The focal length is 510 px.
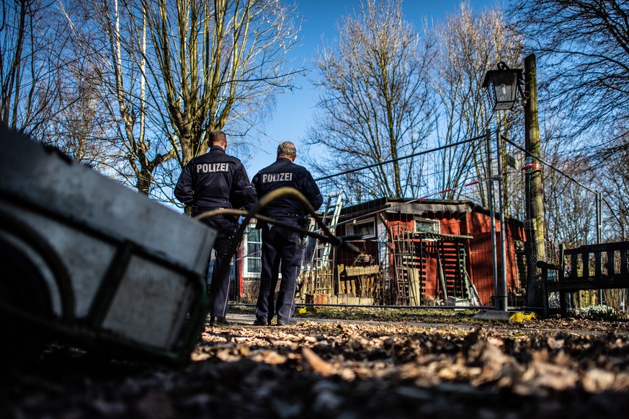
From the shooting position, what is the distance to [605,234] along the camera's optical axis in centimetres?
2748

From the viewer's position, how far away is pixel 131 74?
11828 millimetres

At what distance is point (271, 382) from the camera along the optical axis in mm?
2180

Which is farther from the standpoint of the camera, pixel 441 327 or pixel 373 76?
pixel 373 76

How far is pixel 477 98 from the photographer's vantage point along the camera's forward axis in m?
25.7

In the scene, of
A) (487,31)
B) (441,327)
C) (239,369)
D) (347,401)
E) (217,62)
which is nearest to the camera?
(347,401)

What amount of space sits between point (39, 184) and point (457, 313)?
838 centimetres

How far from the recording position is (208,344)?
3.91 meters

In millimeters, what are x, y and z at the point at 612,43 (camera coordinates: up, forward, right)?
(3500, 10750, 6301)

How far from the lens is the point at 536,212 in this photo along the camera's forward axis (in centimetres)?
884

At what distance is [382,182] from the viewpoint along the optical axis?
2339 cm

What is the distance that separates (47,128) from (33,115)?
0.92 metres

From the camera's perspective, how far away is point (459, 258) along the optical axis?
1477cm

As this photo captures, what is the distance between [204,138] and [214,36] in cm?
235

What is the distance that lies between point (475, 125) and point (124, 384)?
2603cm

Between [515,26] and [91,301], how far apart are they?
11721 mm

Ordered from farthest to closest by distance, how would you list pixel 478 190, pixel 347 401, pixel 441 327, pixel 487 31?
pixel 487 31
pixel 478 190
pixel 441 327
pixel 347 401

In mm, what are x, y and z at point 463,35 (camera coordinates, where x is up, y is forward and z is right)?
(8807, 25812, 7565)

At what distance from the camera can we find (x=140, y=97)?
10852 mm

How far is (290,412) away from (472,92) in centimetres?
2635

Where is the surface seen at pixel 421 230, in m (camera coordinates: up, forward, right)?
(-0.54, 13.03, 2.73)

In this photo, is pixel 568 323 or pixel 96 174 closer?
pixel 96 174

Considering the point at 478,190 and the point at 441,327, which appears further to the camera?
the point at 478,190
